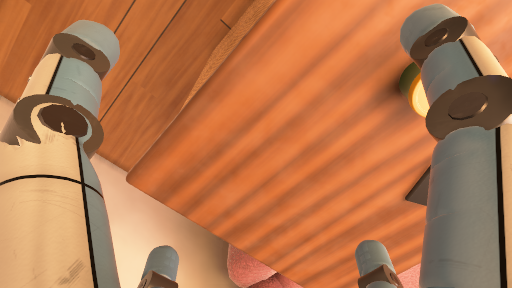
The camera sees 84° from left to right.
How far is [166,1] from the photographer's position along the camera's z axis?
1070mm

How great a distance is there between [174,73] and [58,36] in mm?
1197

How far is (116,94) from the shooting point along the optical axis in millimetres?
1259

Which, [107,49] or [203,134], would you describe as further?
[203,134]

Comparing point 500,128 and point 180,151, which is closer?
point 500,128

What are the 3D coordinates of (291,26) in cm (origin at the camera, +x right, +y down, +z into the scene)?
(4.0, -13.3, 32.2)

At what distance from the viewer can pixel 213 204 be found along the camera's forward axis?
1.510ft

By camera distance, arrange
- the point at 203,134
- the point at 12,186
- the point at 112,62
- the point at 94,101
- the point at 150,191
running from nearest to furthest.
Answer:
the point at 12,186
the point at 94,101
the point at 112,62
the point at 203,134
the point at 150,191

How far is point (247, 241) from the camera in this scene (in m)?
0.505

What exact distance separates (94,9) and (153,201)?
2.965 ft

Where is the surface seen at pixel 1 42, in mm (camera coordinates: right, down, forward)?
(-1026, -409, 1145)

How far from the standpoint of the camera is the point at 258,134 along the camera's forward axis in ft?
1.293

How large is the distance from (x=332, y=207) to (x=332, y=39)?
0.265 m

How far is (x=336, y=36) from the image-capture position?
32.8 centimetres

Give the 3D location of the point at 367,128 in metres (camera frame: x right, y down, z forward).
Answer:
(0.153, -0.021, 0.390)

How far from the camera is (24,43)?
1.147 meters

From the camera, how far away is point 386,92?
36.3 cm

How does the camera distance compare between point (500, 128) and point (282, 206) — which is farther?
point (282, 206)

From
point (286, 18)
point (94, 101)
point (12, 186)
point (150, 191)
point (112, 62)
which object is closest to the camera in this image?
point (12, 186)

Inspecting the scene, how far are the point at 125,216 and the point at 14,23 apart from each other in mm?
894

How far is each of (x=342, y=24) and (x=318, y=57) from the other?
43 mm

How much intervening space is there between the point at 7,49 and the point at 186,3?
0.770 metres

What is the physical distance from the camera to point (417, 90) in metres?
0.311
